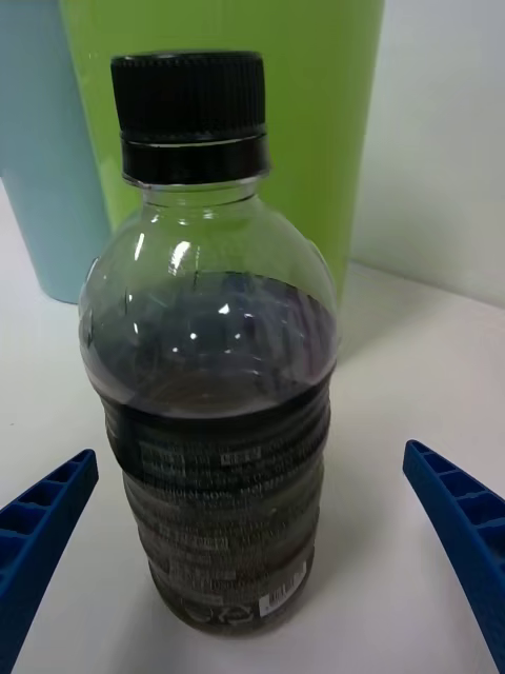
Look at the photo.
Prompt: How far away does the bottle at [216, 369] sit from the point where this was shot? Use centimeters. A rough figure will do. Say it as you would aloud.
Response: Nine centimetres

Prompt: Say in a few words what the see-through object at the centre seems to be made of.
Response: Clear plastic

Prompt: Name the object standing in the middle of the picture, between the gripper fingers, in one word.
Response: Bottle

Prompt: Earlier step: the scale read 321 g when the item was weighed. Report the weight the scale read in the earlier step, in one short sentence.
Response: The scale read 321 g.

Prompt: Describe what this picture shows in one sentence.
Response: A clear plastic bottle with a black cap, partly filled with dark liquid, stands on a white surface in front of a green object and a pale blue one, with blue gripper fingers on either side.

